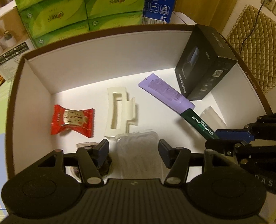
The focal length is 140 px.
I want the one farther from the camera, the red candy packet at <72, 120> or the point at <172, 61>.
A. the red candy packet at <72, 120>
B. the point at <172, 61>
B
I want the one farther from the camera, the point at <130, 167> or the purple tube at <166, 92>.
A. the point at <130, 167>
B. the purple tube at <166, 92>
B
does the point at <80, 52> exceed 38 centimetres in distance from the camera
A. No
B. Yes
A
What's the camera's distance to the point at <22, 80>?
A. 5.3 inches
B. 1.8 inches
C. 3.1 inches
A
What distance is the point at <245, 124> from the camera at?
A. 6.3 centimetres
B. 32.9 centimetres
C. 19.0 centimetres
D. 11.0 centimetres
C
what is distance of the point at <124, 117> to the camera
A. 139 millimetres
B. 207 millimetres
B
